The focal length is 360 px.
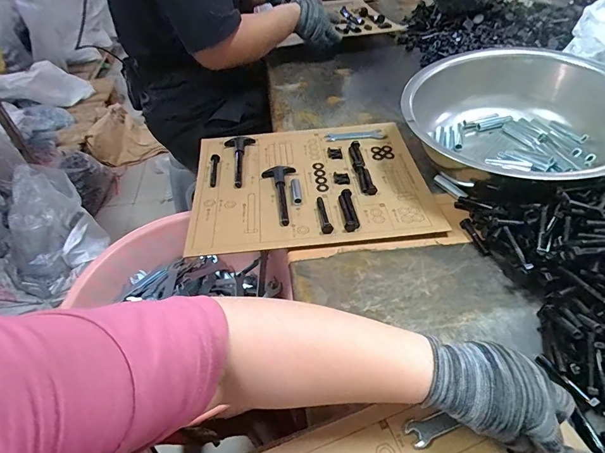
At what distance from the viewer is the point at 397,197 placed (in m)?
0.579

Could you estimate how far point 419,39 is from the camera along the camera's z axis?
1060mm

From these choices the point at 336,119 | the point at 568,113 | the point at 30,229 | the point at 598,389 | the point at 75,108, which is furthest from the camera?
the point at 75,108

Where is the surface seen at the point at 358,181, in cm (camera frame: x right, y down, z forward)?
(9.4, -7.5, 60.8)

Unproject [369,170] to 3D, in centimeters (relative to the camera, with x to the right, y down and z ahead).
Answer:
(11.5, -9.6, 62.3)

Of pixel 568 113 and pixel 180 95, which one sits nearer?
pixel 568 113

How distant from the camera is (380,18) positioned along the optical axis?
1100mm

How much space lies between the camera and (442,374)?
27.6cm

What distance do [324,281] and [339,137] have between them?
34.2 cm

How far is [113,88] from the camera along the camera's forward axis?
7.898 feet

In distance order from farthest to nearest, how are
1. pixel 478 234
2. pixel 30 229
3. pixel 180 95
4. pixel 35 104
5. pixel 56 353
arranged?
pixel 35 104
pixel 30 229
pixel 180 95
pixel 478 234
pixel 56 353

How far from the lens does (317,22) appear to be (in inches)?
36.28

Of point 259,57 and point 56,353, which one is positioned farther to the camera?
point 259,57

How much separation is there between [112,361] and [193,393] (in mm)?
55

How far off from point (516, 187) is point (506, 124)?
225 mm

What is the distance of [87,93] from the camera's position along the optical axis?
83.22 inches

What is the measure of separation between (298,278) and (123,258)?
1.238 ft

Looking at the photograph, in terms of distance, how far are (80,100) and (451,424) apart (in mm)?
2419

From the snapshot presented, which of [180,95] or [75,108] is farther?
[75,108]

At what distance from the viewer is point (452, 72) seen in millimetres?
644

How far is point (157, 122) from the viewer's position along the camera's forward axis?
100.4 cm

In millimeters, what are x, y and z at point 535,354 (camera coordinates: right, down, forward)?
(256, 141, 400)

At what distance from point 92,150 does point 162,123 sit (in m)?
1.172
